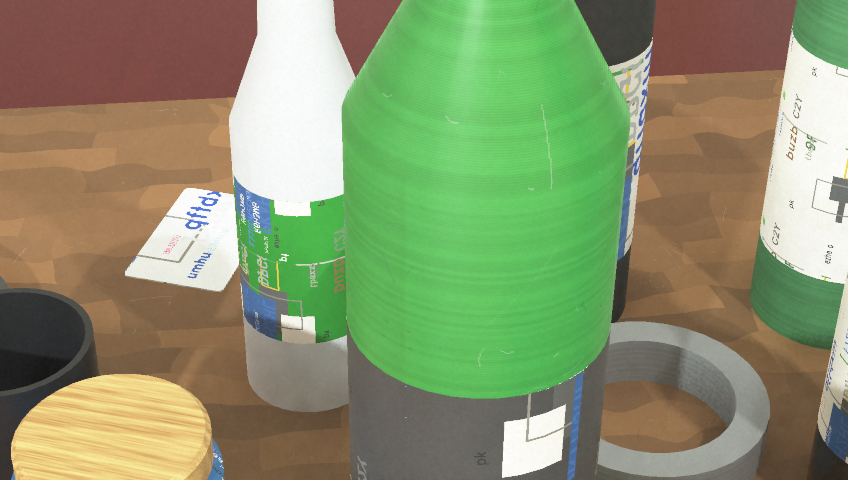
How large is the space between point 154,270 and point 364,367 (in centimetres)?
32.1

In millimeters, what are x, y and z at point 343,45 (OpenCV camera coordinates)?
(-124, -300, 2388)

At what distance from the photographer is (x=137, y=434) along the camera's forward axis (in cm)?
53.1

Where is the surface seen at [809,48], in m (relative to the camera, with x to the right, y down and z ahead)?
(0.169, -0.084, 0.678)

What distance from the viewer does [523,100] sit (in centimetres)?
43.3

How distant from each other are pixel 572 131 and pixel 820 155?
28.9cm

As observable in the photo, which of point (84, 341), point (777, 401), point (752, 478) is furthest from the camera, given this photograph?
point (777, 401)

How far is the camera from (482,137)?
433 millimetres

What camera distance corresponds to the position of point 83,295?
0.78 meters

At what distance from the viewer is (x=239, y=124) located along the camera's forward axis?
0.64 meters

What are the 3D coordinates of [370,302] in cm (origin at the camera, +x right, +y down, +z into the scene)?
(-1.7, 1.9, 47.9)

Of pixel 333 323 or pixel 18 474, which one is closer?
pixel 18 474

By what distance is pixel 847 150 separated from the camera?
2.251 ft

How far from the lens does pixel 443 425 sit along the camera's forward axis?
1.599 ft

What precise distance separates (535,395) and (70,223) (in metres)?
0.42

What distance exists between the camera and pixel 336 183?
0.64 m

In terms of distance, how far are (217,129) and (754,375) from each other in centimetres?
37.0

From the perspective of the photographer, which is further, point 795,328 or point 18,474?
point 795,328

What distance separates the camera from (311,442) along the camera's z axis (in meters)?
0.69

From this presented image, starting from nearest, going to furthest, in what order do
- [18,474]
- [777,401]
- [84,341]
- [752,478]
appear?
[18,474] → [84,341] → [752,478] → [777,401]

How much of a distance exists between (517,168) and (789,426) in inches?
12.56

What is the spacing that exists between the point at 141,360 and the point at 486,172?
34.7 cm

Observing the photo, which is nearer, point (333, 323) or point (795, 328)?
point (333, 323)
